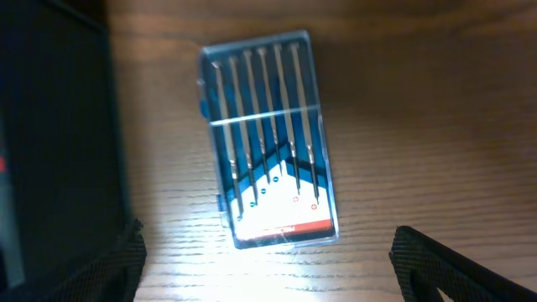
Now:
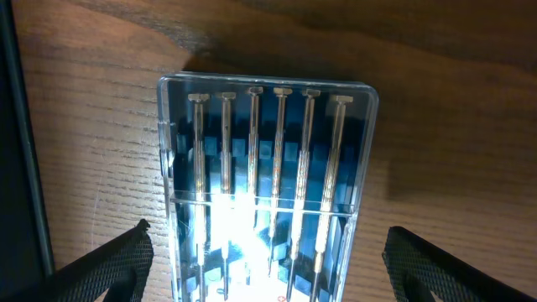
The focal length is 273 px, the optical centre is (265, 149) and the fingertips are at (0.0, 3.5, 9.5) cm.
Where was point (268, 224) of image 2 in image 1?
[272, 135]
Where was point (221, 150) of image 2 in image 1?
[235, 93]
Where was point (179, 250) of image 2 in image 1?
[218, 168]
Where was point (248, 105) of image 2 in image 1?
[245, 62]
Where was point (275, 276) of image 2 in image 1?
[285, 172]
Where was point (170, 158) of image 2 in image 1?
[206, 104]
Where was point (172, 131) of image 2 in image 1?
[205, 86]
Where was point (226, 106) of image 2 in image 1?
[233, 66]
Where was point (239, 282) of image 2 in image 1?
[263, 188]
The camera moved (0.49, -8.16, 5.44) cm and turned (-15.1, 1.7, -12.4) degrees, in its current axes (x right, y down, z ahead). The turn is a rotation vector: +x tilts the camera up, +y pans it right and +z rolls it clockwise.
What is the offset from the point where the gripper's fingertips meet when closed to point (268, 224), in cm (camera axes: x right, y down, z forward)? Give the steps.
Match in image 1: (272, 135)
Lens distortion: small
Corrected for the turn = (272, 135) rotated by (15.1, -1.7, 12.4) degrees = (275, 62)
Disparity in y = 62 − 224 = -162 px
Pixels from centre = 62 − 149 = -87 px
Depth = (focal length × move down − pixels from centre × move ahead) / disparity = (273 × (-8.16) − (-87) × 5.44) / (-162) = (-2227.68 − (-473.28)) / (-162) = -1754.4 / (-162) = 10.8 cm
Right of the camera = (x − centre x) × depth / focal length = (268 − 265) × 10.8 / 273 = 0.1 cm
Down from the camera = (y − centre y) × depth / focal length = (224 − 149) × 10.8 / 273 = 3.0 cm
Offset = (right, down, depth) − fingertips = (0.1, 3.0, 10.8) − (0.0, 3.5, 9.5) = (0.1, -0.5, 1.3) cm
Is that point where the fingertips would close? maybe
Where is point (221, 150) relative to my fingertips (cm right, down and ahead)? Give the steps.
Match in image 1: (235, 93)
Lens distortion: small
Corrected for the turn = (235, 93) rotated by (15.1, -1.7, 12.4) degrees = (246, 5)
Disparity in y = 5 − 150 = -145 px
Pixels from centre = 5 − 149 = -144 px
Depth = (focal length × move down − pixels from centre × move ahead) / disparity = (273 × (-8.16) − (-144) × 5.44) / (-145) = (-2227.68 − (-783.36)) / (-145) = -1444.32 / (-145) = 10.0 cm
Right of the camera = (x − centre x) × depth / focal length = (221 − 265) × 10.0 / 273 = -1.6 cm
Down from the camera = (y − centre y) × depth / focal length = (150 − 149) × 10.0 / 273 = 0.0 cm
Offset = (right, down, depth) − fingertips = (-1.6, 0.0, 10.0) − (0.0, 3.5, 9.5) = (-1.6, -3.5, 0.5) cm
Is that point where the fingertips would close? no
